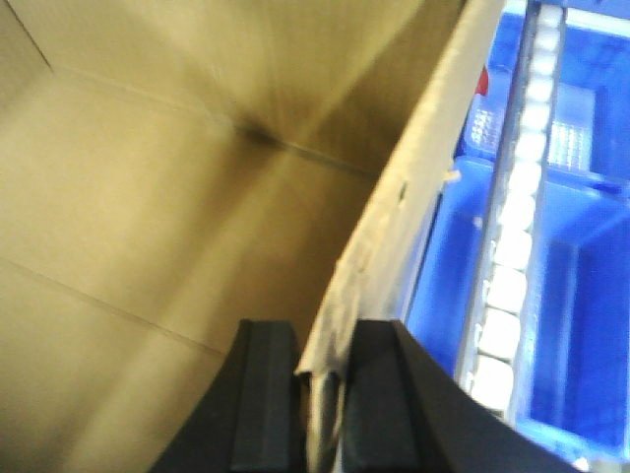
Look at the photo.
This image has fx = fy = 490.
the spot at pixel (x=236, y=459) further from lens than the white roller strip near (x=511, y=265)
No
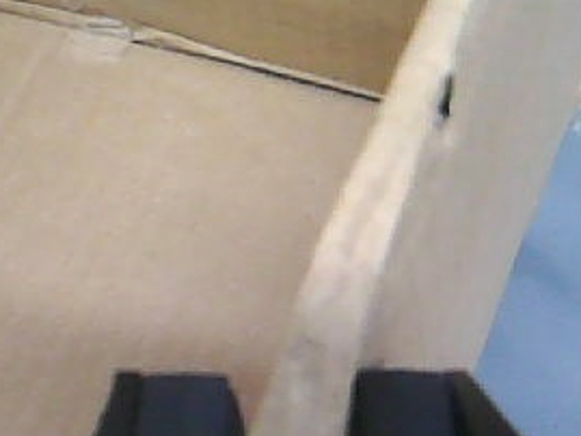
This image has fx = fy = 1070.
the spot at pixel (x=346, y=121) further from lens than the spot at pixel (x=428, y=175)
Yes
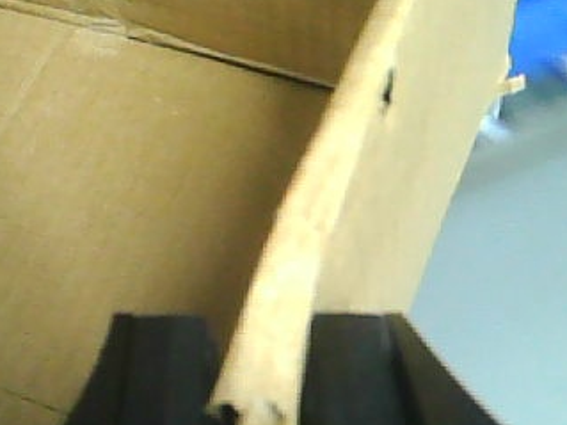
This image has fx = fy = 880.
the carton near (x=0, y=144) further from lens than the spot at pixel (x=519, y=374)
No
